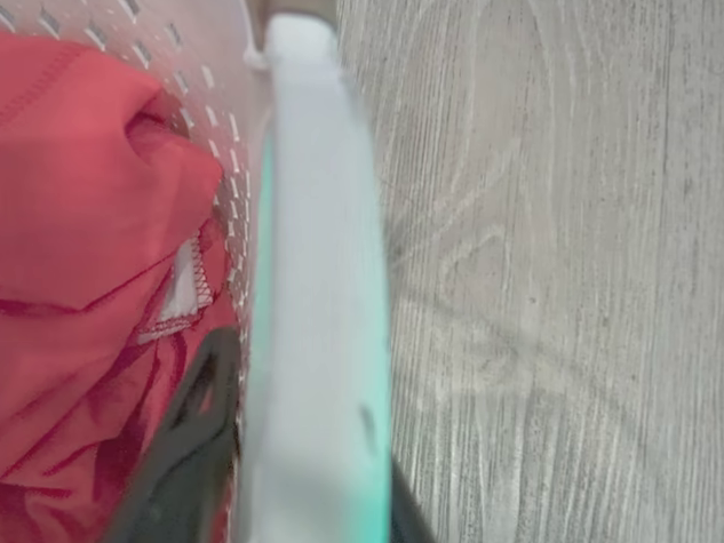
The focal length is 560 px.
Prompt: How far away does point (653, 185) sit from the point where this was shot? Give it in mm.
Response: 261 millimeters

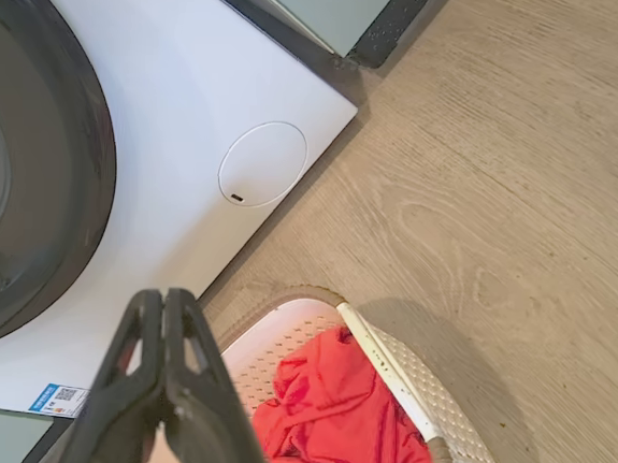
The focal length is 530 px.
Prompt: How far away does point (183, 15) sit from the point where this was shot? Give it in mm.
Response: 476 millimeters

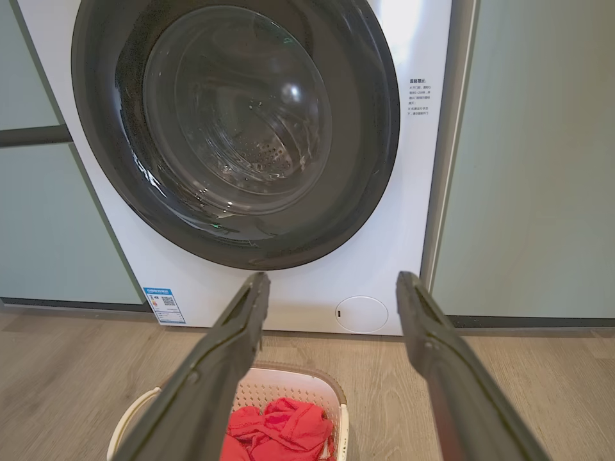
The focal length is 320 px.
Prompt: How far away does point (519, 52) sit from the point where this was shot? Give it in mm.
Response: 410 millimeters

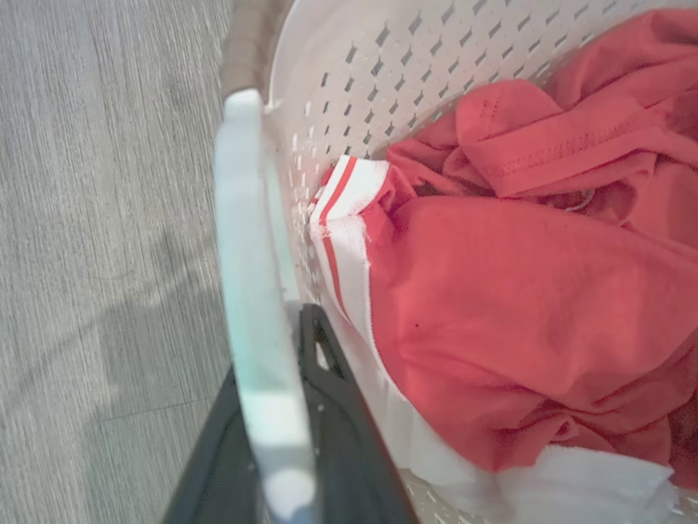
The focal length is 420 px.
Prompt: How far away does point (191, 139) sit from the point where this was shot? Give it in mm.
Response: 238 millimeters

